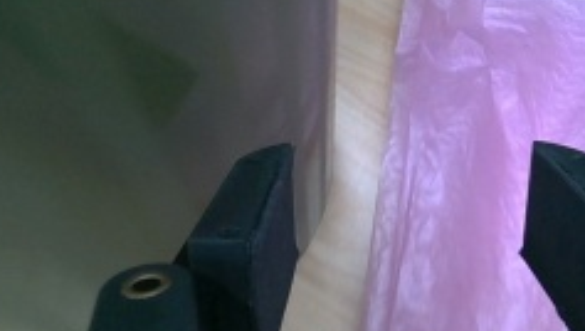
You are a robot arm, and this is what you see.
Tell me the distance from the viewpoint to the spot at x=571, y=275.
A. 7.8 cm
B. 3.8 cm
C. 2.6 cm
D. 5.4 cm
A.
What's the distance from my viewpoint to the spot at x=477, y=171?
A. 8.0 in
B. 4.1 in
A.
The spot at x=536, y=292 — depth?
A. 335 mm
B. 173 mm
B.
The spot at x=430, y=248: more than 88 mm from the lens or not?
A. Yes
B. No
A.
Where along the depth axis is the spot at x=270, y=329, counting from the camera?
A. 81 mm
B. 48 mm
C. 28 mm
A.
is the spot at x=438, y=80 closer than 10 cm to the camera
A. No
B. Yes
A.
